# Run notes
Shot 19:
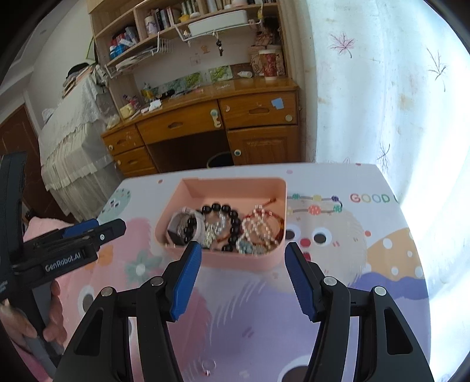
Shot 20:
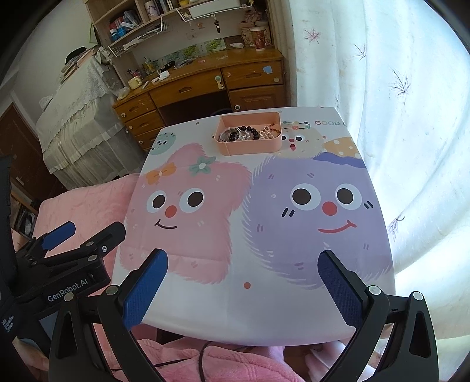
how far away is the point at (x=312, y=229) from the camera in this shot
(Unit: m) 0.340
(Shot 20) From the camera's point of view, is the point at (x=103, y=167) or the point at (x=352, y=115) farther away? point at (x=103, y=167)
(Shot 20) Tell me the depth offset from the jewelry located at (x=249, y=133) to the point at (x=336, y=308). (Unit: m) -0.247
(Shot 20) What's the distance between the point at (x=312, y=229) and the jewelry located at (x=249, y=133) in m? 0.324
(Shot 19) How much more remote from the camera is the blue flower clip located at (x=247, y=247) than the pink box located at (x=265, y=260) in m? 0.034
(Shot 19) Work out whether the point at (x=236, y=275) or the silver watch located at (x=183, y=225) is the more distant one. silver watch located at (x=183, y=225)
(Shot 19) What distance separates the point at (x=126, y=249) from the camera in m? 0.279
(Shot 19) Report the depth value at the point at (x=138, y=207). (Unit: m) 0.354
